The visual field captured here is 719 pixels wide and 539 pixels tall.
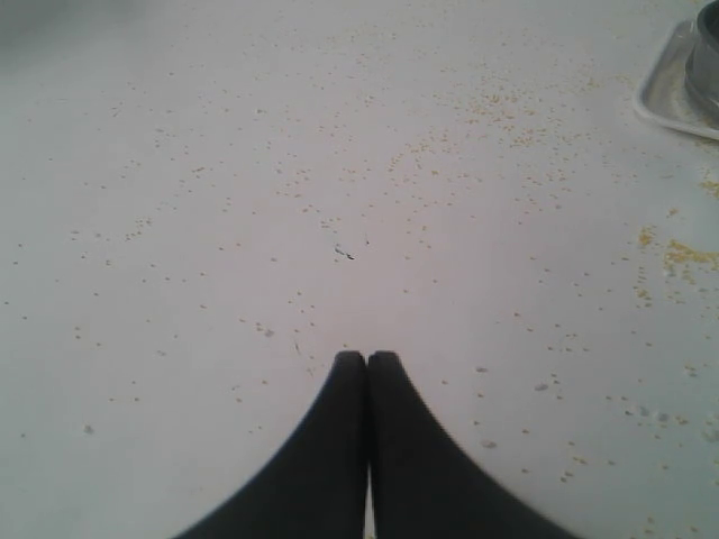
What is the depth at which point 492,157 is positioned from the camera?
39.3 centimetres

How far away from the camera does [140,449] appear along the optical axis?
250 mm

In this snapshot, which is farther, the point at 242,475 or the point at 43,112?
the point at 43,112

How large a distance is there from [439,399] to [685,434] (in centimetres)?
10.7

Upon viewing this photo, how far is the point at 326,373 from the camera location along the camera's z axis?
274mm

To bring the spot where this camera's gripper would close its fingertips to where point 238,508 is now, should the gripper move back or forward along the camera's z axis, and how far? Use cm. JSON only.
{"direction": "back", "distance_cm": 5.5}

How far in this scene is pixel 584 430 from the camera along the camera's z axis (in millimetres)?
248

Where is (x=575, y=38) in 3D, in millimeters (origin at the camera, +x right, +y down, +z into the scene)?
(200, -190, 513)

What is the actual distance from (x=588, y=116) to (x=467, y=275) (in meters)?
0.194

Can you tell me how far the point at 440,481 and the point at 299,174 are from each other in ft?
1.090

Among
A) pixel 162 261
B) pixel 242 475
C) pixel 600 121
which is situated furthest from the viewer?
pixel 600 121

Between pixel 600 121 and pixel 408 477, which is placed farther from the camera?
pixel 600 121

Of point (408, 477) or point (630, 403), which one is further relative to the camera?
point (630, 403)

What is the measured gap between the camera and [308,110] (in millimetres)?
448

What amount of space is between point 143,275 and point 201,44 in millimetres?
301

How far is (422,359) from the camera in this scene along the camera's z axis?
0.908 ft

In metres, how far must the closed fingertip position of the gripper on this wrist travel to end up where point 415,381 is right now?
0.155

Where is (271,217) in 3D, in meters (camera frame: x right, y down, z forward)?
(-0.056, -0.018, 0.358)

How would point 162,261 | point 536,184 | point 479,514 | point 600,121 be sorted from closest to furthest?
point 479,514
point 162,261
point 536,184
point 600,121

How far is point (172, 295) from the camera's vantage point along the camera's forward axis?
0.313m

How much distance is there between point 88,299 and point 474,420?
22.0 cm

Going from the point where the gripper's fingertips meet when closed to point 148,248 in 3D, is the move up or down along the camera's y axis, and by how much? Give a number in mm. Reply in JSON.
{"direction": "up", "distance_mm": 29}

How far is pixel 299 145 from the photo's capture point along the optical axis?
41.3cm

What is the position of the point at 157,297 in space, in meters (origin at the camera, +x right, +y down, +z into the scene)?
(-0.113, 0.030, 0.314)

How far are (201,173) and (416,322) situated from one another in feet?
0.646

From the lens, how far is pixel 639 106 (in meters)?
0.411

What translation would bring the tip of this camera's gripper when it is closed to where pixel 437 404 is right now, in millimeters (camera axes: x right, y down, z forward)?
(36, 43, 140)
